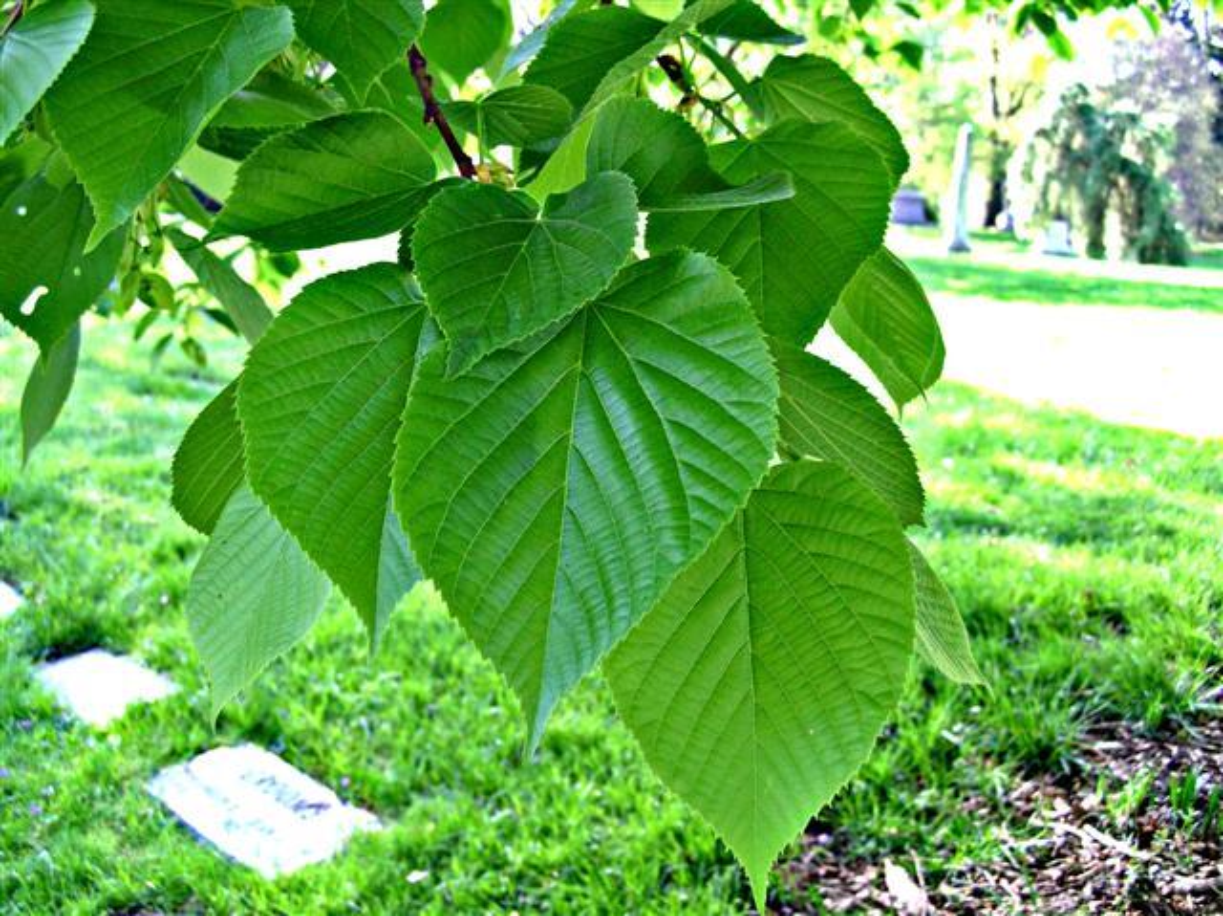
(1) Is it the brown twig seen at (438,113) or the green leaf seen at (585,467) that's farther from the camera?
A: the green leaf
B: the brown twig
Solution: B: the brown twig
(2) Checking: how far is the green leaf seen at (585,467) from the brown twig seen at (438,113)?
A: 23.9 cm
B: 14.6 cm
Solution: B: 14.6 cm
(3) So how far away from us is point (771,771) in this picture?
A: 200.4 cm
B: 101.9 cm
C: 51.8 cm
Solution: C: 51.8 cm
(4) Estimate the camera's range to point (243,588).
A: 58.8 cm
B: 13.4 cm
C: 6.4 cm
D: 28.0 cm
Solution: A: 58.8 cm
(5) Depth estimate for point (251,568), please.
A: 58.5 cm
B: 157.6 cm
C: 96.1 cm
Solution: A: 58.5 cm
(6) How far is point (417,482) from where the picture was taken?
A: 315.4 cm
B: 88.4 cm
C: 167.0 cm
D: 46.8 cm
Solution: D: 46.8 cm
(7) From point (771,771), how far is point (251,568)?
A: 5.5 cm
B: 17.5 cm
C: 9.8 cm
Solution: B: 17.5 cm
